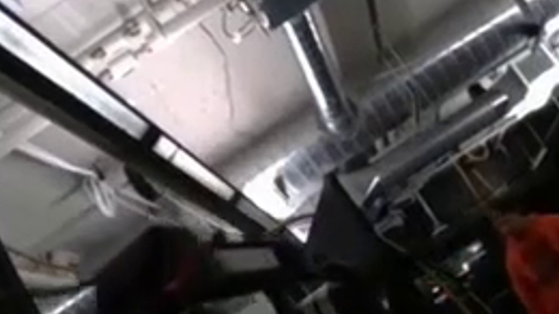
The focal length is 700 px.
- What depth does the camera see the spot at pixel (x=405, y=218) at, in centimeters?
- About 553.0 cm from the camera.
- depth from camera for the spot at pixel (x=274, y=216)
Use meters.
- 4.804 m, roughly.
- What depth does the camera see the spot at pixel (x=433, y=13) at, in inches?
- It's 174.2 in away.
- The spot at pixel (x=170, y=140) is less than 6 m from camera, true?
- yes
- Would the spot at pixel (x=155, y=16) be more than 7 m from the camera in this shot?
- no
